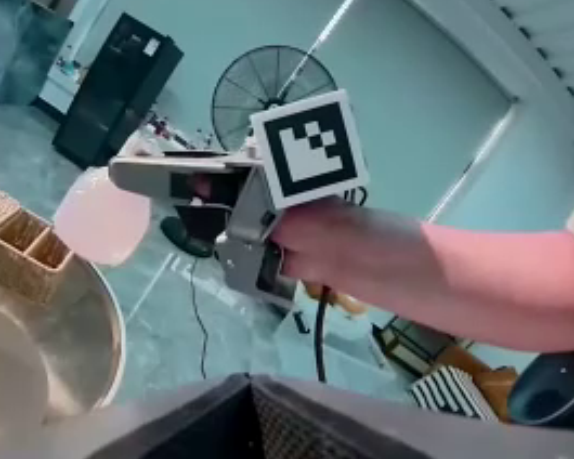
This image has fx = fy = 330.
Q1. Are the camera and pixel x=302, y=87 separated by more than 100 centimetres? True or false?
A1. true

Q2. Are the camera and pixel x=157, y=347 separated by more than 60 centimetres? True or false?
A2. true

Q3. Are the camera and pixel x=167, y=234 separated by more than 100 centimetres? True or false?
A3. true

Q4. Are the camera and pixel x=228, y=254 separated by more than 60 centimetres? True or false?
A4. false

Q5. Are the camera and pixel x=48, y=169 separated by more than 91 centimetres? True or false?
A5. true

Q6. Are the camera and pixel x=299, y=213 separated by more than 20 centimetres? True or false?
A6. true

